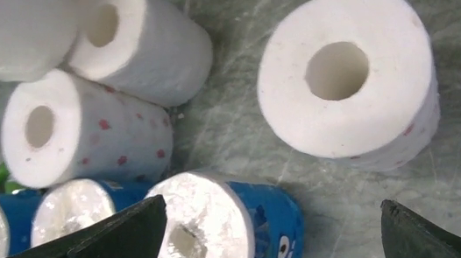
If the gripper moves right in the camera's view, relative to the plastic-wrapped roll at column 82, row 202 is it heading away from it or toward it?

away from it

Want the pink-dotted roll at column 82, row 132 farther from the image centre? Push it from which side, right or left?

right

